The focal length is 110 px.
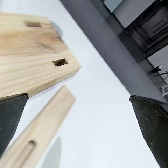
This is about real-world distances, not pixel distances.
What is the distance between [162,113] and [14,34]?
0.208m

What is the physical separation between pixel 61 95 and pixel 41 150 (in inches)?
3.19

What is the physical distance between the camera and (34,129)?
0.394 ft

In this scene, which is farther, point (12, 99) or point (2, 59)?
point (2, 59)

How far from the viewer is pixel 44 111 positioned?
13.8 centimetres

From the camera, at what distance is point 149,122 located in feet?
0.238

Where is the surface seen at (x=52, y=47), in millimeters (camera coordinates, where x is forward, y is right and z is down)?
(208, -60, -71)

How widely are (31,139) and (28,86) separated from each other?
6.7 cm

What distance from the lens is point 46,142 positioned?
12.2cm

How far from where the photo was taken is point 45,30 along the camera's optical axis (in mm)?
218

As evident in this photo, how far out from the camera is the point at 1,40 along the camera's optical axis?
0.147 m

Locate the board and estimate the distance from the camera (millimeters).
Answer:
(21, 59), 152 millimeters

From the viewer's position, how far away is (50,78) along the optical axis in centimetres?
17.0

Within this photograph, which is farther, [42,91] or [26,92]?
[42,91]

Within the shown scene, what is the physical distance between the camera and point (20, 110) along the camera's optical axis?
0.083 metres

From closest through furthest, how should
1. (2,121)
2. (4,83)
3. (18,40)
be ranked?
(2,121) < (4,83) < (18,40)

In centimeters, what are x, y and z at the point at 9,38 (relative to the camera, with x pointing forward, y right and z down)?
(15.7, -11.0, -6.7)

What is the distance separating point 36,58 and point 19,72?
0.041 metres
